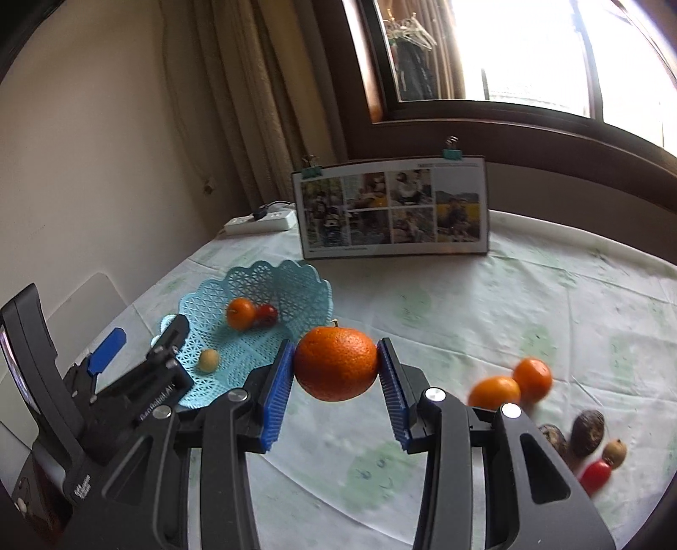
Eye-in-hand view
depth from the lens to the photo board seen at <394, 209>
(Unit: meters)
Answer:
About 0.358 meters.
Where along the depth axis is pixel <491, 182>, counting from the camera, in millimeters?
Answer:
About 577 millimeters.
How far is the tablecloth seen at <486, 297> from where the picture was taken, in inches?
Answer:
About 10.7 inches.
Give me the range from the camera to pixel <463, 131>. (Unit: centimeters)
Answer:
About 55.8 centimeters.
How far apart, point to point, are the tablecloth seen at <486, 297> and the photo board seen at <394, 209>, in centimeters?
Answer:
About 17.6 centimeters.
